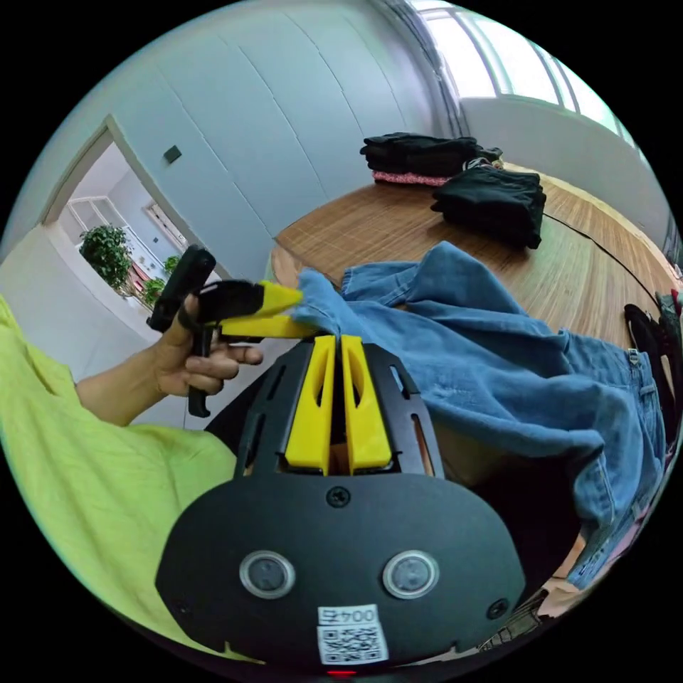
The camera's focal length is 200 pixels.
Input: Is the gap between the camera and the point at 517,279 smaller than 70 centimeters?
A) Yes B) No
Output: A) Yes
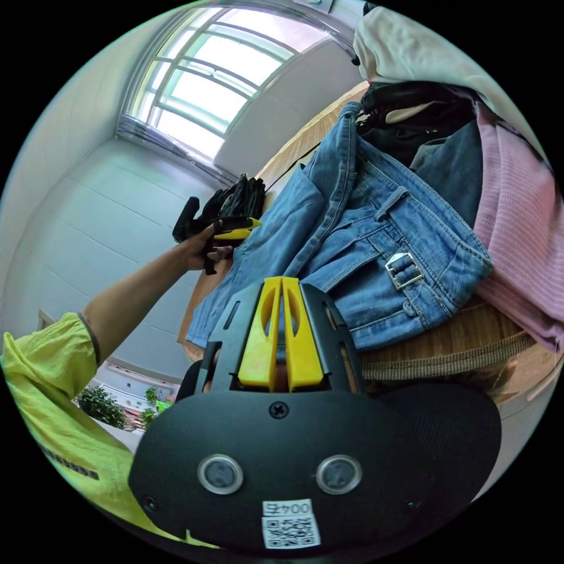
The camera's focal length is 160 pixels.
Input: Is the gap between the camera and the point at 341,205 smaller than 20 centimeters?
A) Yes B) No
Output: B) No
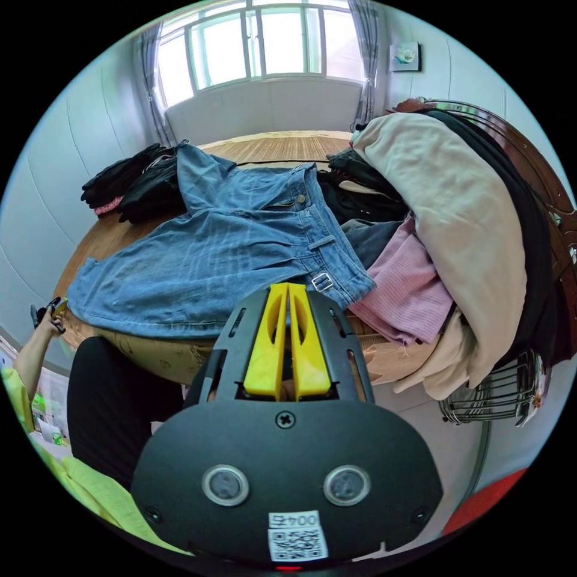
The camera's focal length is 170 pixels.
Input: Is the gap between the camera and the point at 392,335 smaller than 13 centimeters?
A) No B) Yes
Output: A) No
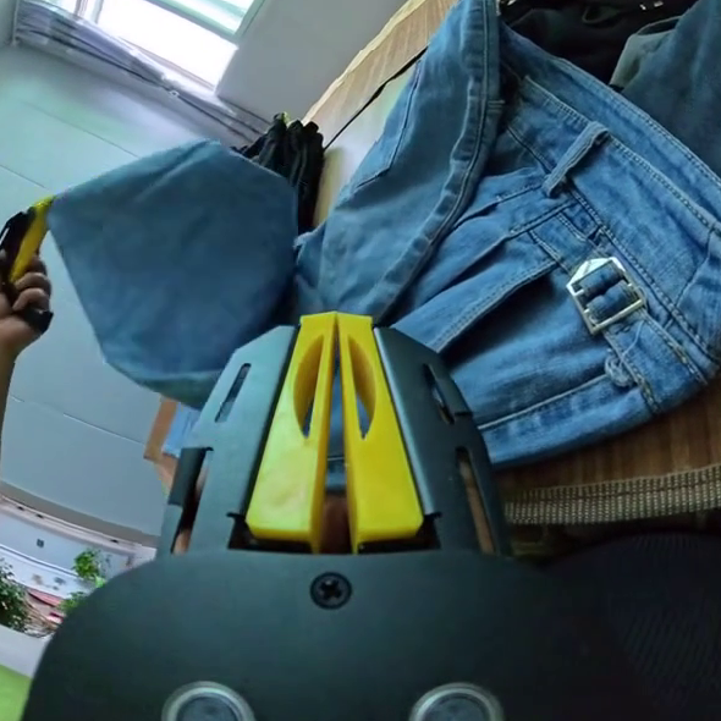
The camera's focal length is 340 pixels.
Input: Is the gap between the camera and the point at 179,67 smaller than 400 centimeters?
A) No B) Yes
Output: B) Yes
